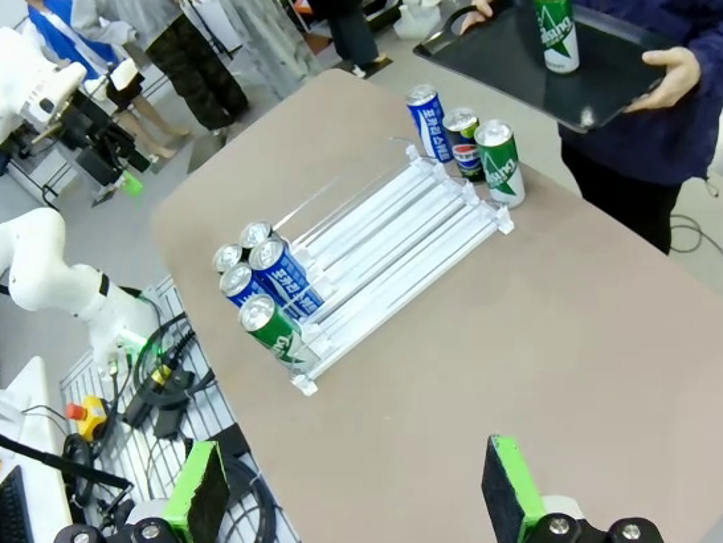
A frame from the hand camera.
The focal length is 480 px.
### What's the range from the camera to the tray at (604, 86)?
53.9 cm.

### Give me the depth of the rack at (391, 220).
75.9 cm.

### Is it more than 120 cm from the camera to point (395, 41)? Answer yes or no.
Yes.

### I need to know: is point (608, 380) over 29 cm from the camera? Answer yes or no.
Yes.

